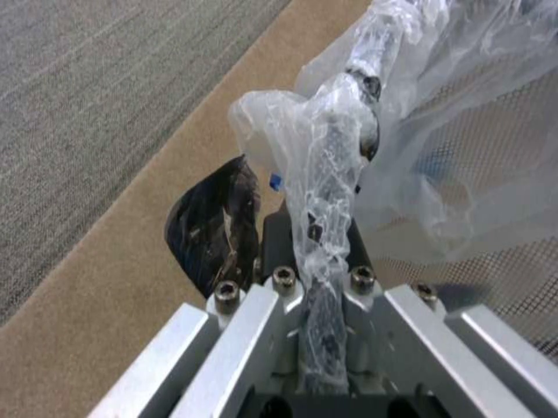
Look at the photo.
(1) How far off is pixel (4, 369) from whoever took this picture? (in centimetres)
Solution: approx. 33.2 cm
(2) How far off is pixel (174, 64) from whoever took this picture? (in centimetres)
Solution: approx. 60.0 cm
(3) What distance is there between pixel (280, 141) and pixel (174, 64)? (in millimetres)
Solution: approx. 567 mm
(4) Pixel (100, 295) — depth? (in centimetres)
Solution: approx. 38.7 cm
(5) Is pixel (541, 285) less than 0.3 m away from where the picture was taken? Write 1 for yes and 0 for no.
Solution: 1
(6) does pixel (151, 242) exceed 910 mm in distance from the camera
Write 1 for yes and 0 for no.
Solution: 0
